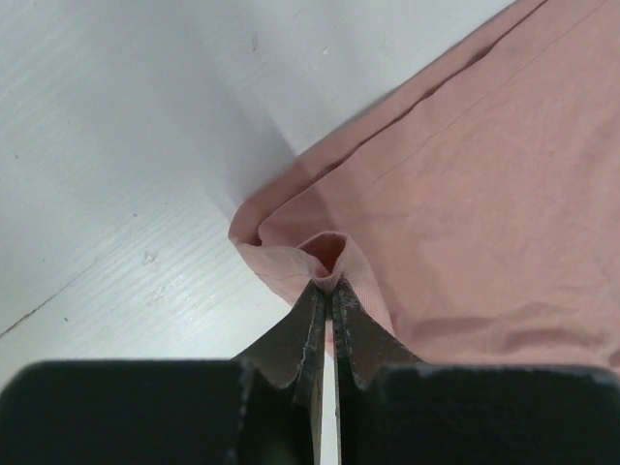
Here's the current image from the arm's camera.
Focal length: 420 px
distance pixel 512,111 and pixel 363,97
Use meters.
0.08 meters.

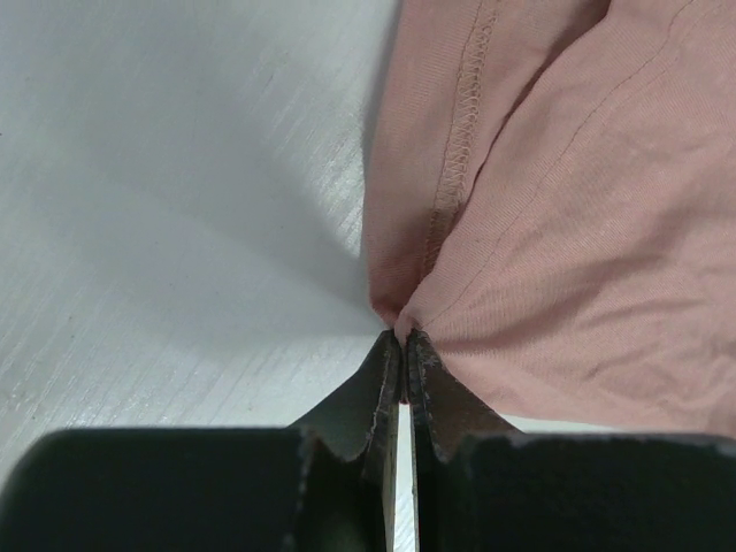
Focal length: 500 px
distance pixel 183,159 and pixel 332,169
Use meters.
0.04 meters.

